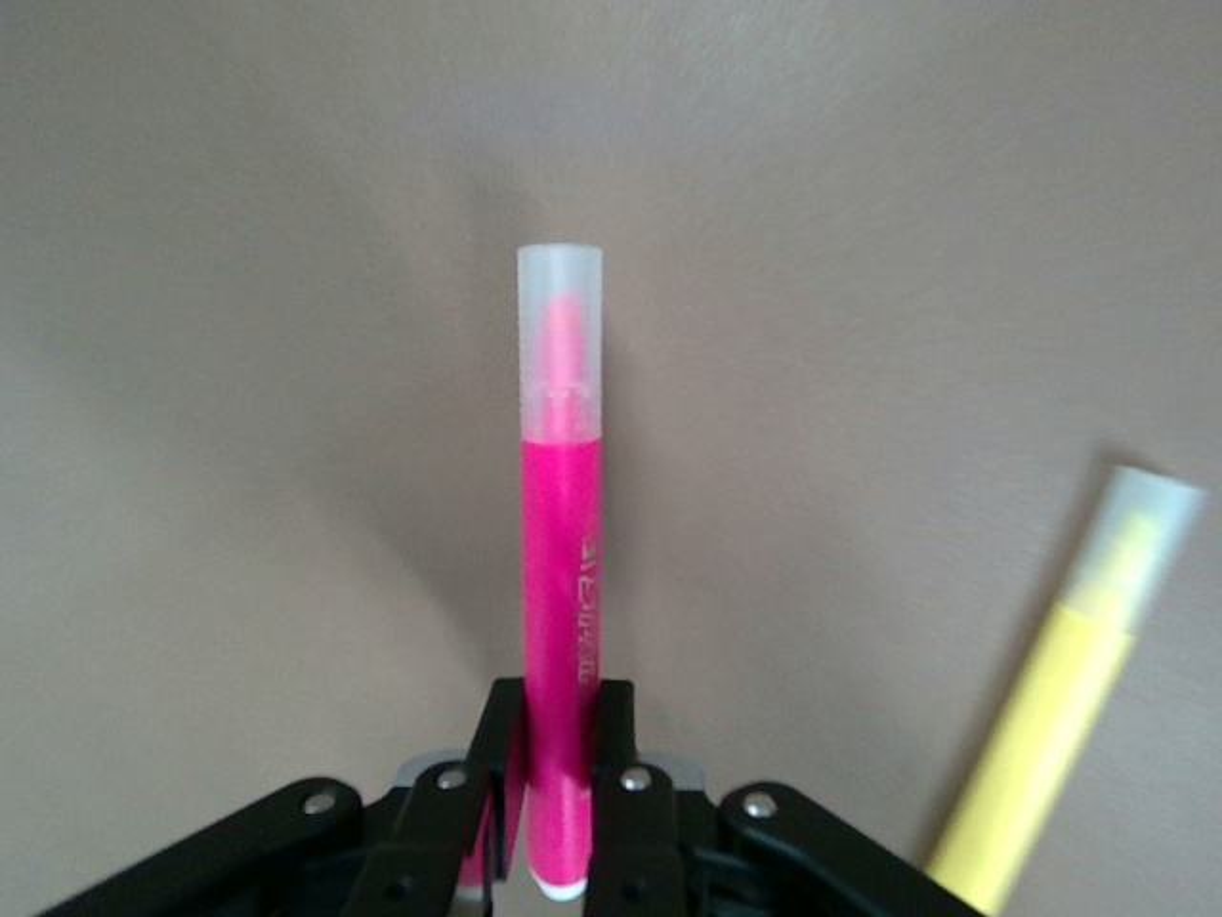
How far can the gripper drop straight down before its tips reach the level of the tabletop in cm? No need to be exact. 2 cm
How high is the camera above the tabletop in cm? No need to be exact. 17 cm
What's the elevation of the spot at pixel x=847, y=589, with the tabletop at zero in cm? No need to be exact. 0 cm
